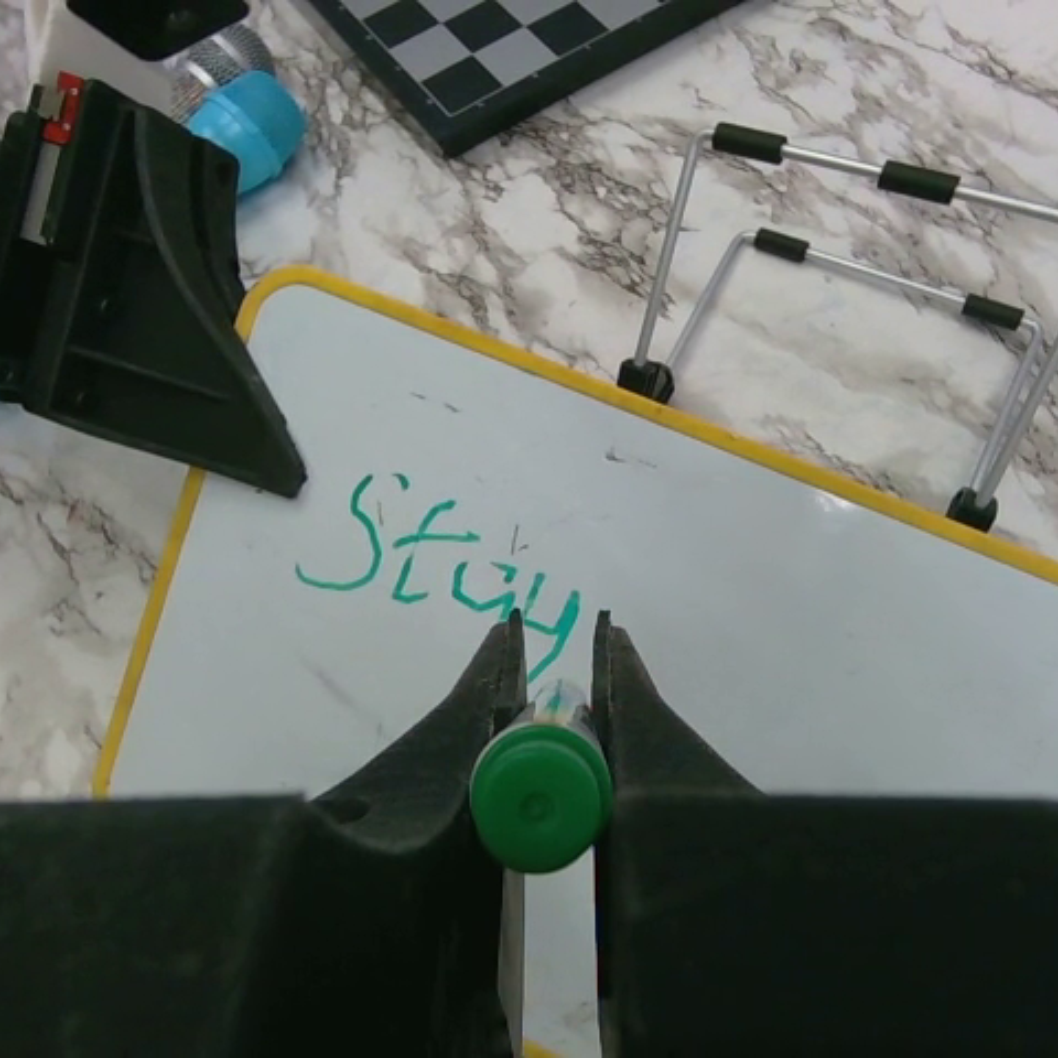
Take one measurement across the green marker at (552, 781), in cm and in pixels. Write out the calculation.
True size ≈ 1.2 cm
Edges: (485, 845), (596, 741)
Apparent size = √((596 - 485)² + (845 - 741)²) = 152 px
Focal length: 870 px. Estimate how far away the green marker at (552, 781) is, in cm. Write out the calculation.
Distance = focal length · true size / apparent size = 870 · 1.2 / 152 = 6.9 cm
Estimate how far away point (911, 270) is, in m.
0.424
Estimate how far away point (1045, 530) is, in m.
0.361
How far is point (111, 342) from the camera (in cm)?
27.1
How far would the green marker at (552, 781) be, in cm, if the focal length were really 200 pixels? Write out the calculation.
Distance = focal length · true size / apparent size = 200 · 1.2 / 152 = 1.6 cm
